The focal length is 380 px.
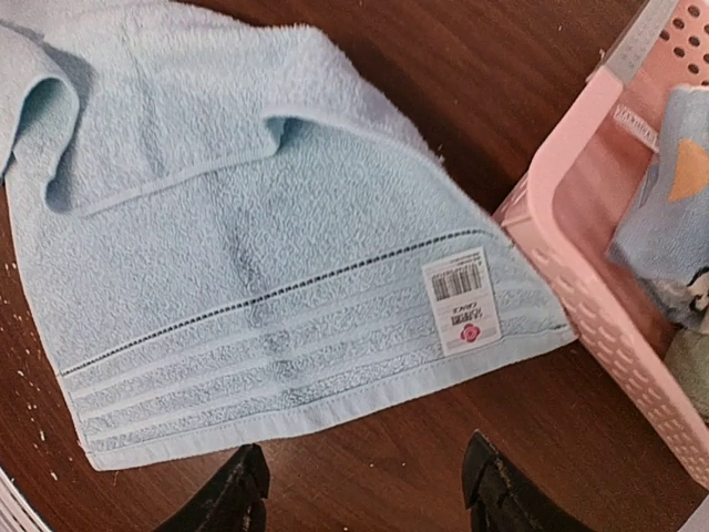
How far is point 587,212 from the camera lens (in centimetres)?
17.6

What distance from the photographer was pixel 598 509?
0.176 meters

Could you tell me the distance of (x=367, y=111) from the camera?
13.0cm

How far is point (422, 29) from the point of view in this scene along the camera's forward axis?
180 millimetres

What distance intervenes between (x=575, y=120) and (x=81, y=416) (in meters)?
0.291

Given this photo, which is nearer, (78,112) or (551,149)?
(551,149)

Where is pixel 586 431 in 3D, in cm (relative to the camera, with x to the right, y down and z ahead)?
(13.2, 9.8, 17.7)

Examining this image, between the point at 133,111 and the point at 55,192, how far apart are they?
0.239 ft

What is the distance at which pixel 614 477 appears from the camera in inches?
6.93

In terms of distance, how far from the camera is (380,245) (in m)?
0.179

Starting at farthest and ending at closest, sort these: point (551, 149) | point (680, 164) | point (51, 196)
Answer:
point (51, 196)
point (680, 164)
point (551, 149)

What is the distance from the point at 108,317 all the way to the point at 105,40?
0.601ft

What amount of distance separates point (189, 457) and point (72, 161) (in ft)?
0.630

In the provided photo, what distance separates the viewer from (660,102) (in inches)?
6.90

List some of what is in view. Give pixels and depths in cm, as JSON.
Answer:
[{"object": "pink basket", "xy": [576, 255], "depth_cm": 9.5}]

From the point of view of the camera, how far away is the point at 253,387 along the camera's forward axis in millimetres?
178

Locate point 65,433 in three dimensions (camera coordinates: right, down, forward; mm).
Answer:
(-198, 114, 180)
